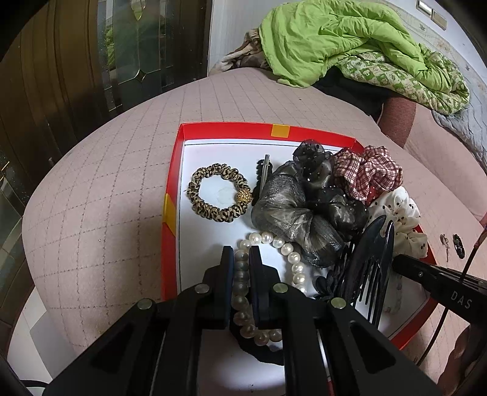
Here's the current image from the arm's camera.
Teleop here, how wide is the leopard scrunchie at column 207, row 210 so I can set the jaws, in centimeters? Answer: 5.5 centimeters.
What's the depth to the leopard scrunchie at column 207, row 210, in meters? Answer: 0.144 meters.
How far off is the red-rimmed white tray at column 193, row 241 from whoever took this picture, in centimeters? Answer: 13.5 centimeters.
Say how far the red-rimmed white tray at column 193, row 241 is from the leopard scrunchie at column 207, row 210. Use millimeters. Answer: 26 millimeters.
